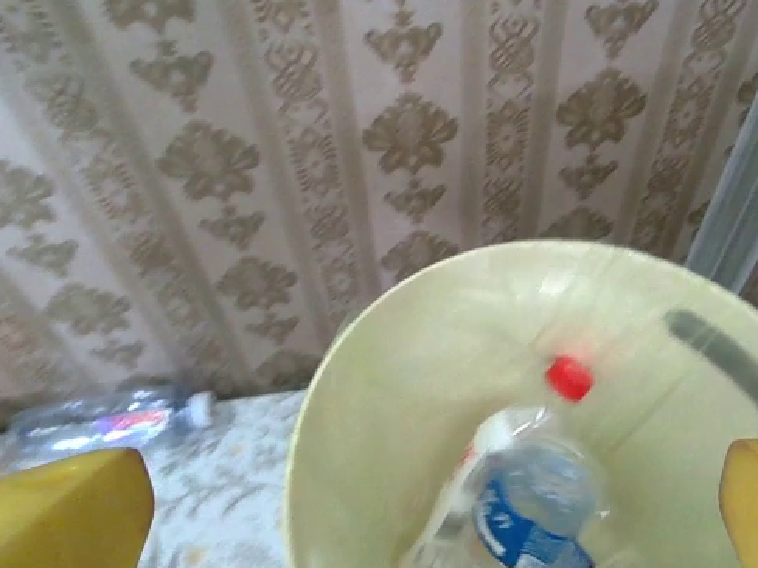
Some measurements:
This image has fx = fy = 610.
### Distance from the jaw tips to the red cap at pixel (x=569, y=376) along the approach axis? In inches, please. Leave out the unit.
10.7

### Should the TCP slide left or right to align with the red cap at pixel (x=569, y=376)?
right

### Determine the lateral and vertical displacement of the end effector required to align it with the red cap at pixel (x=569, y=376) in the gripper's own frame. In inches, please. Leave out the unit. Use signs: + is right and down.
[3.9, 7.5]

